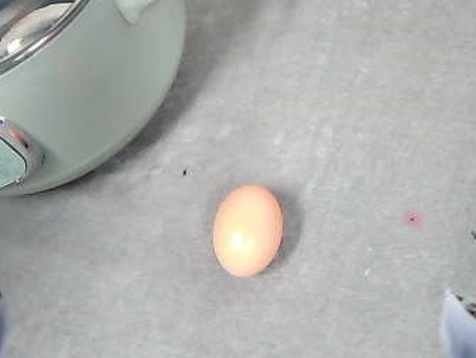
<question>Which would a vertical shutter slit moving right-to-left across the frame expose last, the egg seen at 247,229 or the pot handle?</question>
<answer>the pot handle</answer>
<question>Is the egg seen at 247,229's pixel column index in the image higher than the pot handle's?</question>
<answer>yes</answer>
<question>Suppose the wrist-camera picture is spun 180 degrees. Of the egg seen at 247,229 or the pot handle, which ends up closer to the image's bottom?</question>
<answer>the pot handle</answer>
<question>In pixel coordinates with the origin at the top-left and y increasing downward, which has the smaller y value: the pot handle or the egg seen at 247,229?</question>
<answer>the pot handle</answer>
